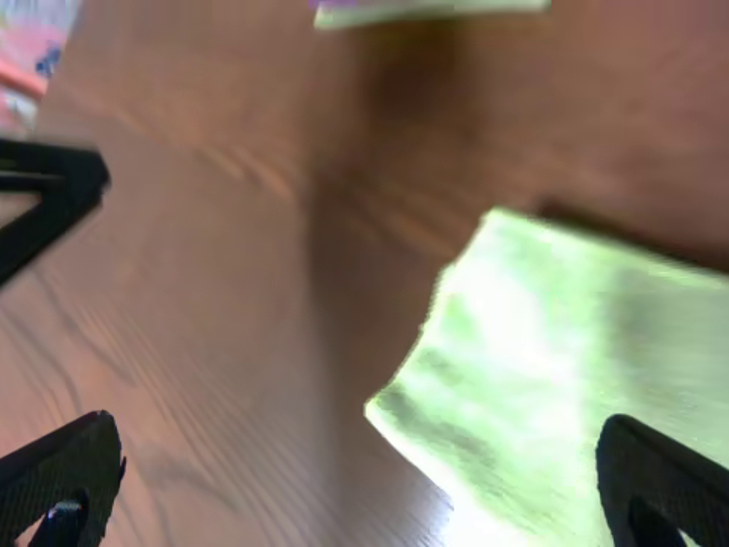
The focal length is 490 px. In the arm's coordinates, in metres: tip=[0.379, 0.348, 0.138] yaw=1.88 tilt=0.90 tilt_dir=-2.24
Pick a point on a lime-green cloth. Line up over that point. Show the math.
Lime-green cloth: pixel (580, 331)
Spot straight below the gripper: (537, 432)
Offset right in the picture ≈ 0.020 m
Offset up in the picture ≈ 0.039 m
Picture right, in the arm's axes = (cos(yaw), sin(yaw)) = (cos(1.88), sin(1.88)) = (-0.304, 0.953)
Picture up, in the arm's axes = (-sin(yaw), cos(yaw)) = (-0.953, -0.304)
Move = offset right × picture right + offset up × picture up = 0.020 × (-0.304, 0.953) + 0.039 × (-0.953, -0.304) = (-0.043, 0.007) m
Goal = tip + move = (0.379, 0.348) + (-0.043, 0.007) = (0.336, 0.355) m
Distance to move = √((-0.043)² + 0.007²) = 0.044 m
Lined up before the move (within 0.02 m)? 0.044 ≥ 0.02, so no
